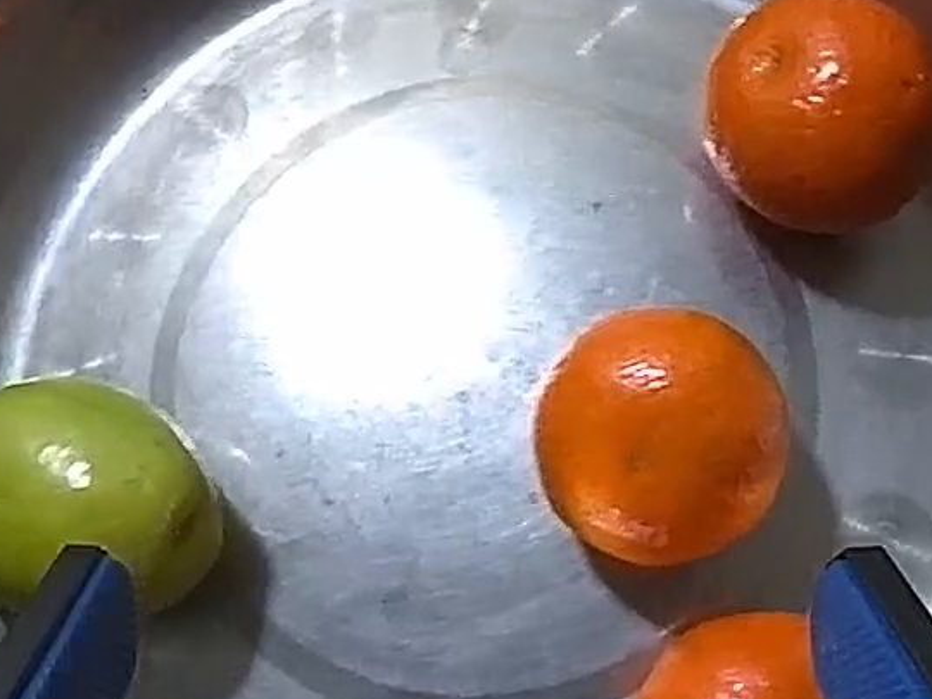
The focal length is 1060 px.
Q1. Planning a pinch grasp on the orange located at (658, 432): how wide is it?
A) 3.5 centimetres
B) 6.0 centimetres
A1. A

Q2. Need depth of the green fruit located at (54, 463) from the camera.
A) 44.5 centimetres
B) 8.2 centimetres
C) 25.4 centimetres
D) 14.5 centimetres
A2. D

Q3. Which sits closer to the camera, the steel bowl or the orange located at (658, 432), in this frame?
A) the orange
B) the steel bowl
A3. A

